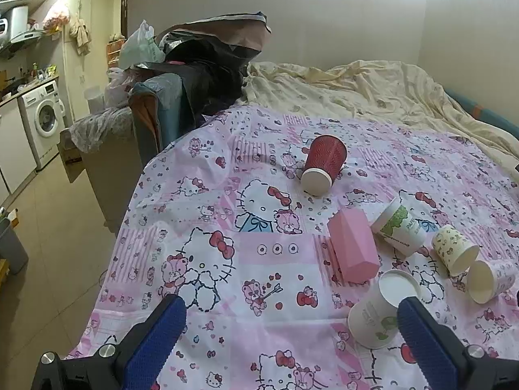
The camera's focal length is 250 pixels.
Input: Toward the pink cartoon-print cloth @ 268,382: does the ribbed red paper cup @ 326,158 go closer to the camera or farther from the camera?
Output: closer
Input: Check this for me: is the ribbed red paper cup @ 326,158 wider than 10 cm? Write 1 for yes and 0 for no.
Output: 0
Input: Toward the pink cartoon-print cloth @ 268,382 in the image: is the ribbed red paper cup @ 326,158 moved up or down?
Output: down
